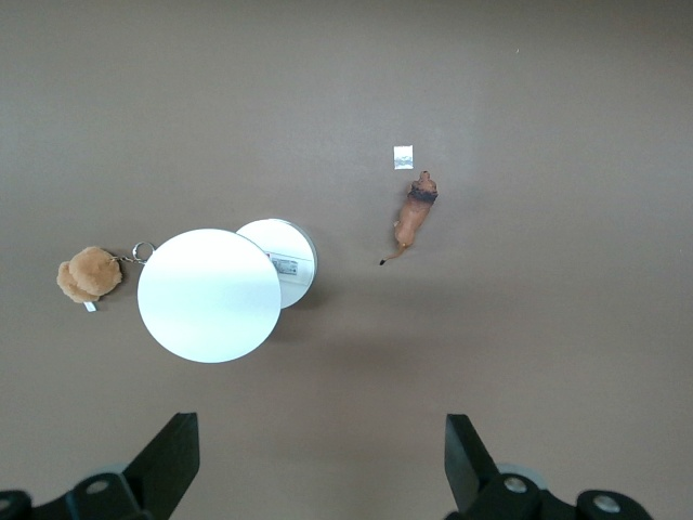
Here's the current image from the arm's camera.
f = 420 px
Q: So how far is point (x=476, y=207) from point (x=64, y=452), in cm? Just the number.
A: 68.3
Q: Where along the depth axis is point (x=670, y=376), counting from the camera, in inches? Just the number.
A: 22.9
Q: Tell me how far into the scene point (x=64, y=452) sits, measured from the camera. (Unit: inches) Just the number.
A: 23.9
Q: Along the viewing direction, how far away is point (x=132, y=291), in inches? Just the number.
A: 22.6
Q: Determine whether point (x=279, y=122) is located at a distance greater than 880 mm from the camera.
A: no
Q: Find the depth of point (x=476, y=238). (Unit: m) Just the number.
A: 0.560
